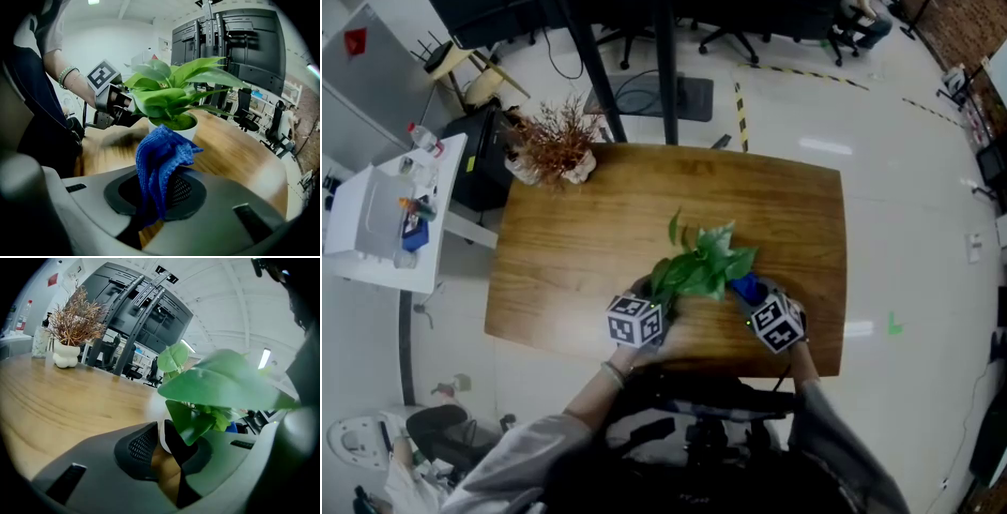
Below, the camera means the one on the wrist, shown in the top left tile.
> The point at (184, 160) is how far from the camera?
Looks like 72 mm.
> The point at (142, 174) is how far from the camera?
Approximately 71 mm.
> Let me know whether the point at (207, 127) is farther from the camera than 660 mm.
Nope.
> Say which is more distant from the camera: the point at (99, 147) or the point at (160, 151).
The point at (99, 147) is the more distant one.
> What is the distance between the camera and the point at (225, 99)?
Looks like 1146 mm.
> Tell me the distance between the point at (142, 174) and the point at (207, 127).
That's roughly 294 mm.
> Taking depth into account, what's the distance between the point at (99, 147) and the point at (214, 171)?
Somewhere around 298 mm.
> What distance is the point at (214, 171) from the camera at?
Roughly 127 mm from the viewpoint.
